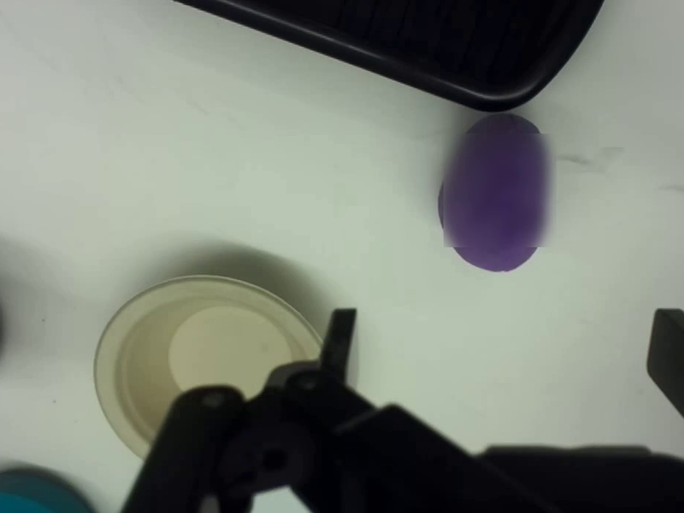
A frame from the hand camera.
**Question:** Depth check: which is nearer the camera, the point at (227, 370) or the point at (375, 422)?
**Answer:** Pretty sure it's the point at (375, 422).

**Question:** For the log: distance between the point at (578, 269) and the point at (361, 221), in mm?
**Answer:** Close to 148mm.

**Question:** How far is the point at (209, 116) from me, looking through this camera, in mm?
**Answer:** Estimated at 341mm.

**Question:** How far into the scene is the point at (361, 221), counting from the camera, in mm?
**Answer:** 352mm from the camera.

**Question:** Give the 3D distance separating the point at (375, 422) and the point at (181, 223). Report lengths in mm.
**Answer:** About 297mm.

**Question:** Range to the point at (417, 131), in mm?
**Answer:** I'd say 329mm.

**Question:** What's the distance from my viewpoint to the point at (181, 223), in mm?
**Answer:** 366mm, roughly.

